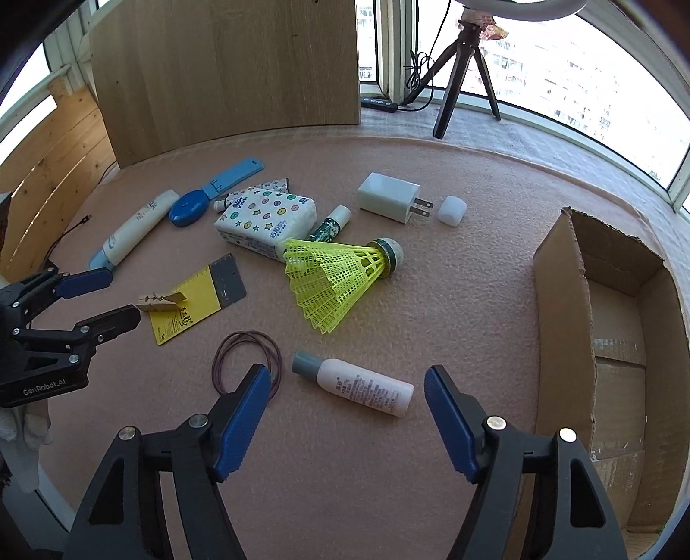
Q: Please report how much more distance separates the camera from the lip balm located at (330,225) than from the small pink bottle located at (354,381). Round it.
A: 0.06 metres
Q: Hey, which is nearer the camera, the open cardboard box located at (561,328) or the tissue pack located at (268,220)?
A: the open cardboard box
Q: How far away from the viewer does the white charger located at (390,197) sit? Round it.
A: 0.21 metres
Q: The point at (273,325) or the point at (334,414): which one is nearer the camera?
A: the point at (334,414)
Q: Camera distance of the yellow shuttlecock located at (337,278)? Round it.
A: 0.14 metres
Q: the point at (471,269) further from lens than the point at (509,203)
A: no
